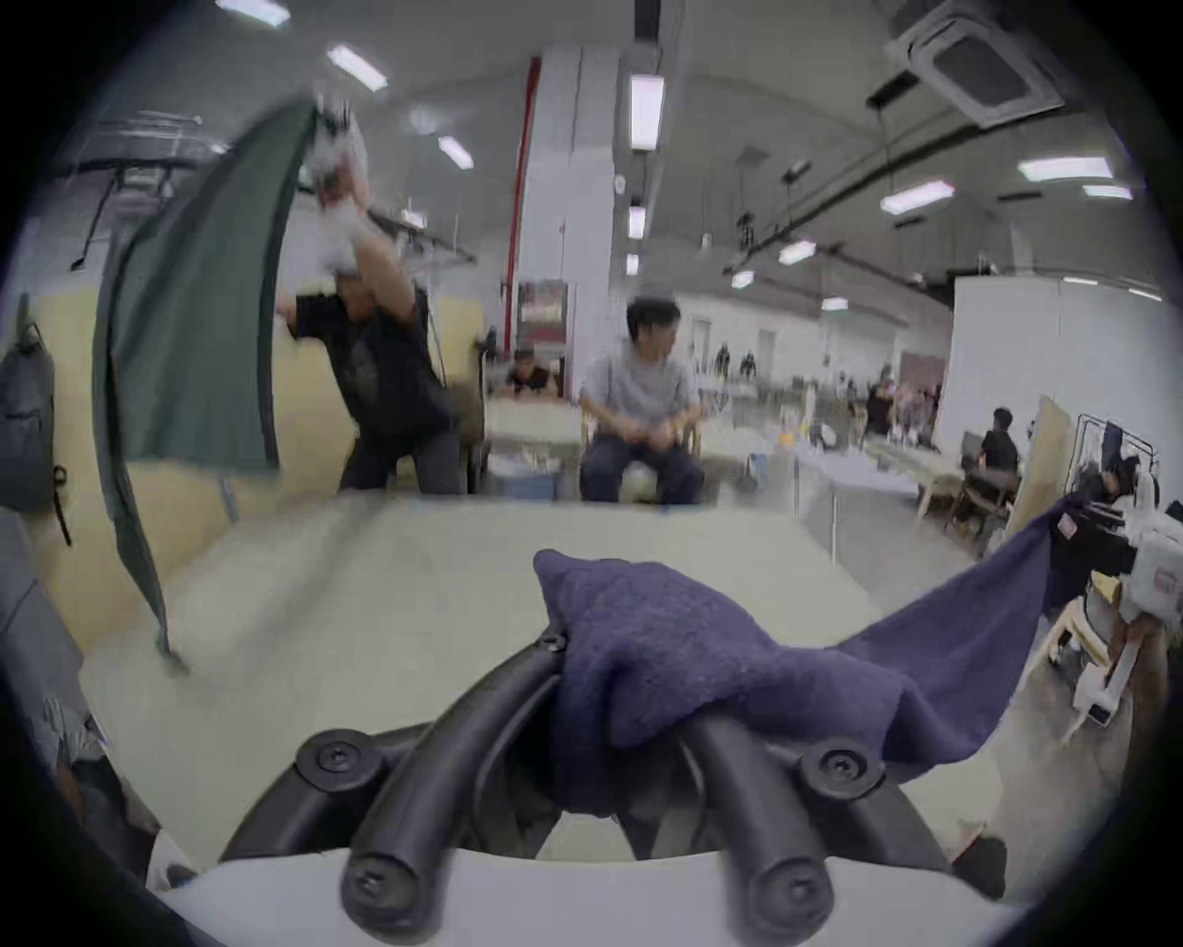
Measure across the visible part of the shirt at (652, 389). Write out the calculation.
Physical size ≈ 50.5 cm
Endpoints: (593, 364), (690, 406)
Size in the image = √((690 - 593)² + (406 - 364)²) = 106 px
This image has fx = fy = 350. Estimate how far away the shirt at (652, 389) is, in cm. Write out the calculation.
Depth = focal length · physical size / size in the image = 350 · 50.5 / 106 = 166.7 cm
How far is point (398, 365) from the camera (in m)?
0.98
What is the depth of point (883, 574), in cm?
166.6
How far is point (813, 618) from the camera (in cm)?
67.6
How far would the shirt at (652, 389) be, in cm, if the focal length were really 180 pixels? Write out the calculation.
Depth = focal length · physical size / size in the image = 180 · 50.5 / 106 = 85.8 cm
